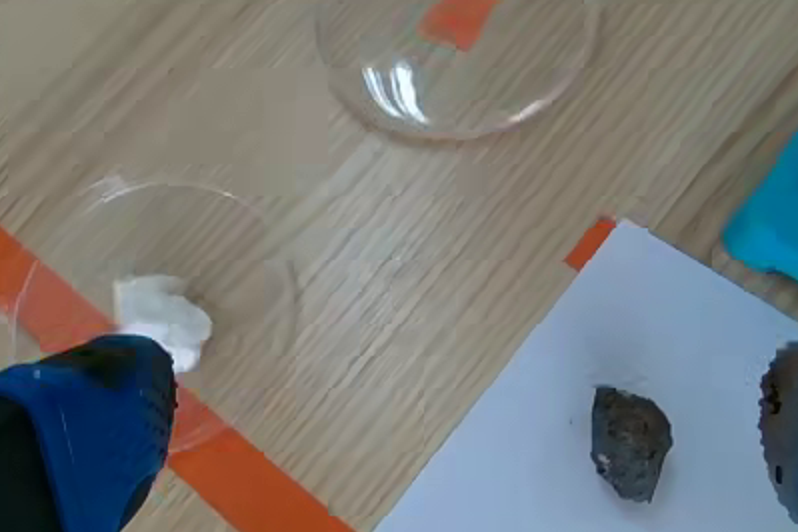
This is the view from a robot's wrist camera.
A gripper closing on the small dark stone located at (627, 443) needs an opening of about 0.018 m.
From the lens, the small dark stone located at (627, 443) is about 0.187 m away.
